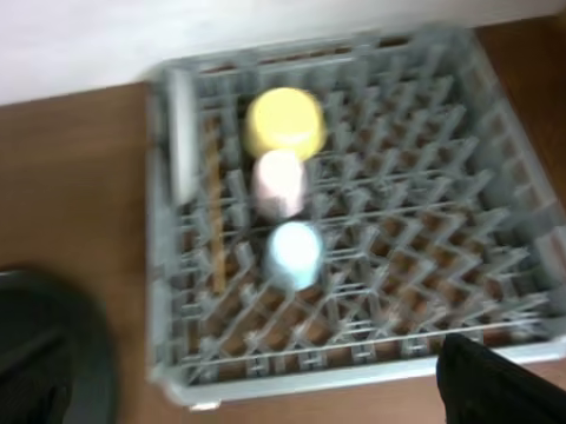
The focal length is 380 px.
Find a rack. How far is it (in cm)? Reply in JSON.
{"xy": [493, 212], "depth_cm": 53.8}
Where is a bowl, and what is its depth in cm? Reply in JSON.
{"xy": [284, 121], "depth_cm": 53.6}
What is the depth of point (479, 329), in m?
0.481
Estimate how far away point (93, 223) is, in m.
0.603
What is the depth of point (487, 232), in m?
0.537
